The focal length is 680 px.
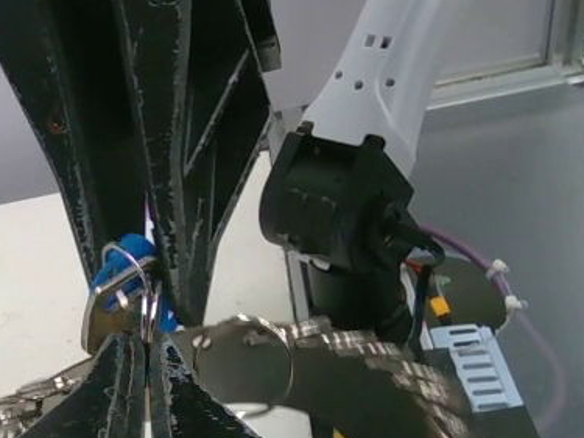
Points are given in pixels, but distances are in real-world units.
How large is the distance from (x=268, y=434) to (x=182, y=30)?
33.9 cm

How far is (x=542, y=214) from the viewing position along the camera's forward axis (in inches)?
22.60

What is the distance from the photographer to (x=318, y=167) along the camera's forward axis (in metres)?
0.413

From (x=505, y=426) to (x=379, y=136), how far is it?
0.618ft

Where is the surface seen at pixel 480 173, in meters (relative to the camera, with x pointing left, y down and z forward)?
(-0.156, -0.037, 0.626)

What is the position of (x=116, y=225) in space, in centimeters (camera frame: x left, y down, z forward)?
(4.4, 0.1, 16.4)

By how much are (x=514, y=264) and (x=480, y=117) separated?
0.667ft

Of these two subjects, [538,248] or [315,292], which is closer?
[315,292]

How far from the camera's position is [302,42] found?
686 millimetres

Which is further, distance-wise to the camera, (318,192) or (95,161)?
(318,192)

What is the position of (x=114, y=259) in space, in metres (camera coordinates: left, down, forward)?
(0.043, 0.010, 0.160)

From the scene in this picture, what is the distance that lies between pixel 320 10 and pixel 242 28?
50.9 cm

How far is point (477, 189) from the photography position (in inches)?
23.96

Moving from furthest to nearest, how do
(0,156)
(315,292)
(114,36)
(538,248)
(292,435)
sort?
1. (0,156)
2. (538,248)
3. (315,292)
4. (292,435)
5. (114,36)

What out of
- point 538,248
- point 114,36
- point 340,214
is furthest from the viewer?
point 538,248

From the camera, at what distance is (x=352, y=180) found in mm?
403

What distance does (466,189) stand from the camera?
61.1 cm

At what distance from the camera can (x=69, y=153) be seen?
15.9 cm

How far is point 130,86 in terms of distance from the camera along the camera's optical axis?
0.506ft

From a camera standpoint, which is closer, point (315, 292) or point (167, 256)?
point (167, 256)

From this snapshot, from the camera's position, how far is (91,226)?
162 millimetres

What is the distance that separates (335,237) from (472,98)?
14.54 inches

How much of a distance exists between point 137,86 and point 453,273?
0.417 metres
